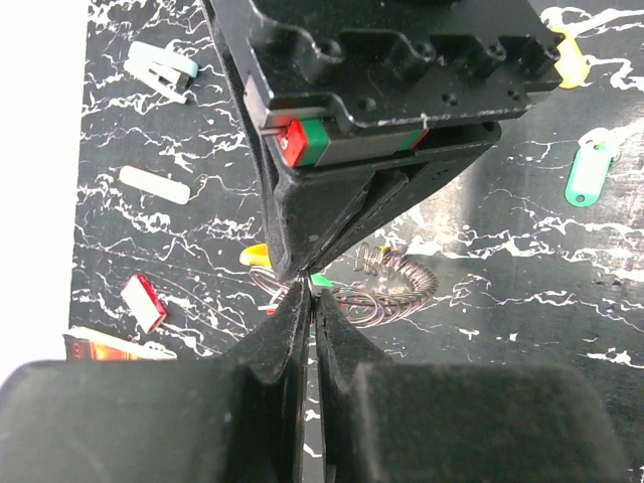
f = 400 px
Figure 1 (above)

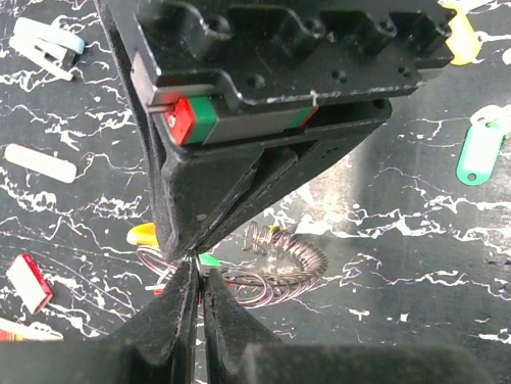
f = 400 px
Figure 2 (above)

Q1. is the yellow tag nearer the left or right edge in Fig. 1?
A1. right

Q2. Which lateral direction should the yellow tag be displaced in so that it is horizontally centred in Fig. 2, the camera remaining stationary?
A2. left

